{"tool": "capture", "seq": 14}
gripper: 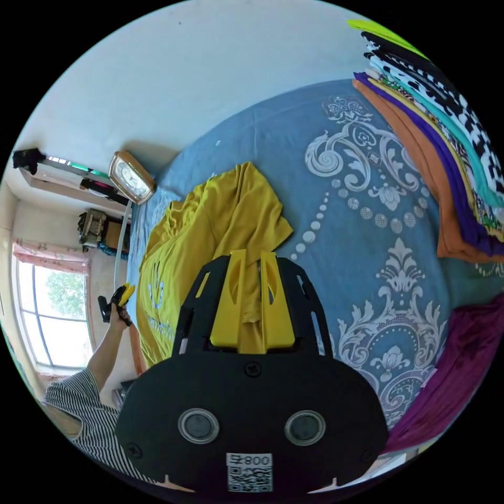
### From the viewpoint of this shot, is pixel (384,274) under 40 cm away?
yes

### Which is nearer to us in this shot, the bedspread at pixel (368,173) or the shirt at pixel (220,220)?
the bedspread

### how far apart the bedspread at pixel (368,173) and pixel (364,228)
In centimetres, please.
13.1 cm

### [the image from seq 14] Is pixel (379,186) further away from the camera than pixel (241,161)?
no

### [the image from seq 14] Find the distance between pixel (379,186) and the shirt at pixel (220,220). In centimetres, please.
41.4 cm

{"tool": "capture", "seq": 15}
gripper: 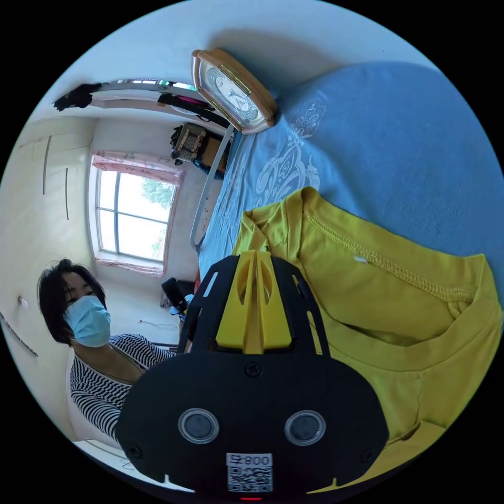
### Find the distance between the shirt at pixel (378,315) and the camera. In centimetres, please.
11.3 cm

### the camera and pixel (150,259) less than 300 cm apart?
no

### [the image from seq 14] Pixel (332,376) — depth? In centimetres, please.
4.1 cm

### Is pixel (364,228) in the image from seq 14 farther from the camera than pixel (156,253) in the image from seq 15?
no

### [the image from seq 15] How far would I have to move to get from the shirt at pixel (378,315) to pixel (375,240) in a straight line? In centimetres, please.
8.3 cm

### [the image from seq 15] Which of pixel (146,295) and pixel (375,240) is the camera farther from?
pixel (146,295)

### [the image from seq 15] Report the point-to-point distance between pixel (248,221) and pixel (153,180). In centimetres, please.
407.9 cm

